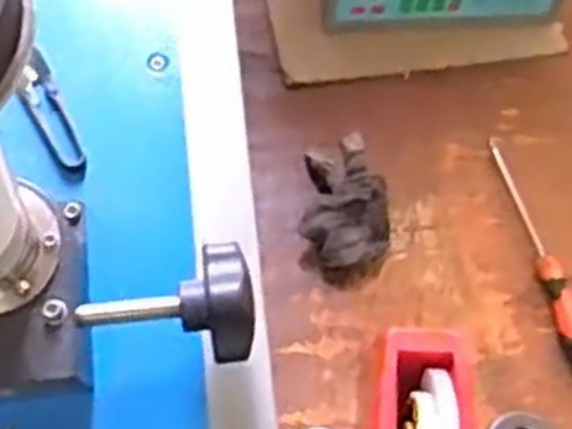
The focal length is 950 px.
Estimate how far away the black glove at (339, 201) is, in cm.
80.0
